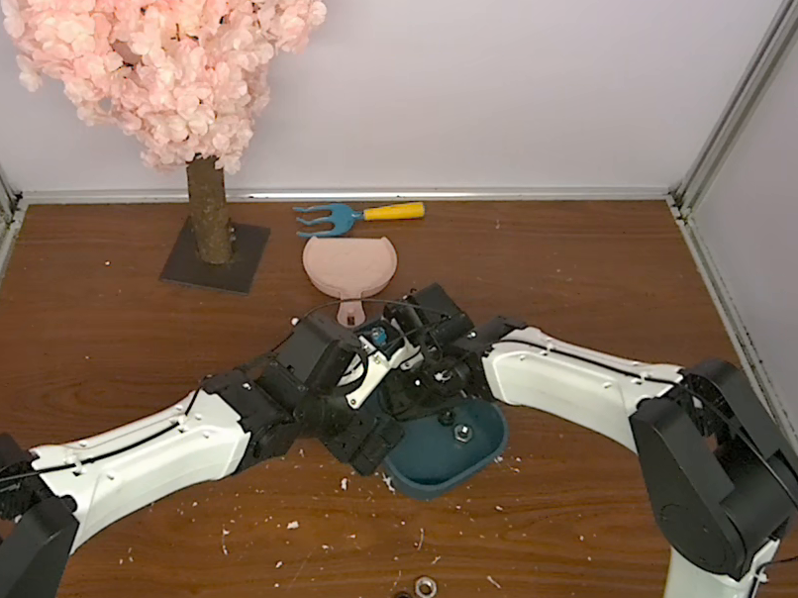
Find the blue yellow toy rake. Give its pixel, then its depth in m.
(336, 221), 1.193 m
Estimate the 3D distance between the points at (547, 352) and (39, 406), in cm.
69.5
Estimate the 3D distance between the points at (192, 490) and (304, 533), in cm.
34.1
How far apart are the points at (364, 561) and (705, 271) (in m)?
0.75
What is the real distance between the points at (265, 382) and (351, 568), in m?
0.32
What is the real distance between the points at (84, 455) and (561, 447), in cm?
67.2
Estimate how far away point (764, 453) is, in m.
0.51
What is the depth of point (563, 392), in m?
0.60
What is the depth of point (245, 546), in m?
0.86
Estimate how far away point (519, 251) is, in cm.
115.8
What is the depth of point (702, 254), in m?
1.21
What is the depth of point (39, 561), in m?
0.43
